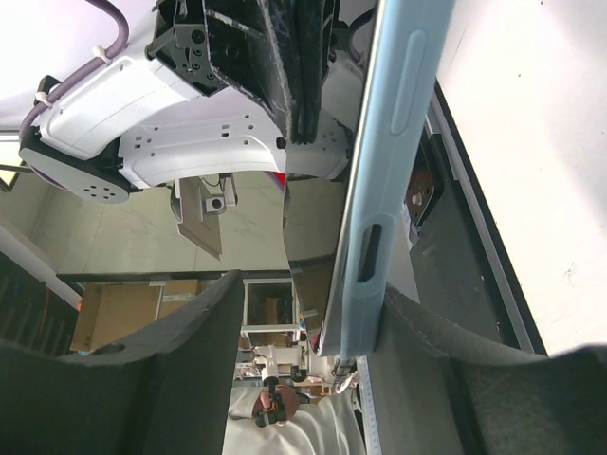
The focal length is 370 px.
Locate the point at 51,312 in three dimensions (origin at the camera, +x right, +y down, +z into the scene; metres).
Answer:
(-1.954, 0.667, 2.844)

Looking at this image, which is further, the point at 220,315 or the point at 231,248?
the point at 231,248

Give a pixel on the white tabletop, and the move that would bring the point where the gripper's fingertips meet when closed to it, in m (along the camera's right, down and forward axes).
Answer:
(531, 142), offset (0.146, -0.071, 0.080)

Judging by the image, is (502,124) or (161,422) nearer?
(161,422)

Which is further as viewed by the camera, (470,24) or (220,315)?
(470,24)

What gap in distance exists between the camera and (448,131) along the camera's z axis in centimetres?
35.7

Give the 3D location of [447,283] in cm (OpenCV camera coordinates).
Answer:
(13.7, 5.3, 34.5)

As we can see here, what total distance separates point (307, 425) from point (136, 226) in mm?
2441

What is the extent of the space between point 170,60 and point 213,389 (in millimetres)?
243

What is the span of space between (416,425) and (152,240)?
3.057 metres

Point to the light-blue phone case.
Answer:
(394, 142)

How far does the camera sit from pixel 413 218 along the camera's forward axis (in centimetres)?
41.7

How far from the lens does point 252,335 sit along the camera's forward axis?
2.844 meters

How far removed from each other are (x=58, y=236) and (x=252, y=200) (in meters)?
1.571

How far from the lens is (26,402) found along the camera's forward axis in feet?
0.125

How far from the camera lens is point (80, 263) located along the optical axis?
2.832 metres

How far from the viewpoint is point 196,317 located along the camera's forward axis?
0.306 ft

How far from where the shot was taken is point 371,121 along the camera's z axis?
0.268 ft

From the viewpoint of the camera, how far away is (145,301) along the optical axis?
2808 millimetres
